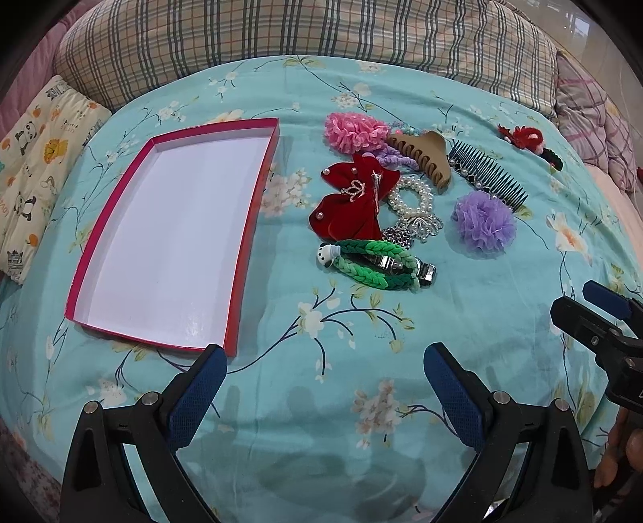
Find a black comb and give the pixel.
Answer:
[488, 179]

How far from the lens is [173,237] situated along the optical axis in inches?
8.22

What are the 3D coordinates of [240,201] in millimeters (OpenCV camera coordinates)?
(-80, -70, 226)

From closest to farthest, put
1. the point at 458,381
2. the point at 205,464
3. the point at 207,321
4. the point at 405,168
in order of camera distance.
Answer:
1. the point at 458,381
2. the point at 205,464
3. the point at 207,321
4. the point at 405,168

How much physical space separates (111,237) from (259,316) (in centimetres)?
21.1

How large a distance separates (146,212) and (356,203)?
0.745 feet

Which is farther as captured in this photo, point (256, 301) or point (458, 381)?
point (256, 301)

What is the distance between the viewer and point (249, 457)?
125 mm

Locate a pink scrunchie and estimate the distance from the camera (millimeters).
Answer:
[354,131], 239 millimeters

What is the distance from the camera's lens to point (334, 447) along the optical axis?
131 millimetres

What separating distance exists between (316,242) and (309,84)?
0.27m

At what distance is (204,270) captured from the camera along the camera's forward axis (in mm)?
193

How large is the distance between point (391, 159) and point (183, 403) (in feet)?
0.88

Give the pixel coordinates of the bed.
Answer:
(362,342)

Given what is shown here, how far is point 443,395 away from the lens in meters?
0.08

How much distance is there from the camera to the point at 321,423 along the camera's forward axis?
0.454 ft

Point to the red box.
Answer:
[254,209]

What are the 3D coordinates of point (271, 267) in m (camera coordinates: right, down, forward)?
(-0.041, -0.005, 0.192)

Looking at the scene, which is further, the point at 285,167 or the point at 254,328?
the point at 285,167

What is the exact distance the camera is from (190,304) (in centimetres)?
18.0

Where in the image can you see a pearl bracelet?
(410, 197)

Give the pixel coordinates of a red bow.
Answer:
(354, 209)

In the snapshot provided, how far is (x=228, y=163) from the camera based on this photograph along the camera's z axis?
0.25 metres
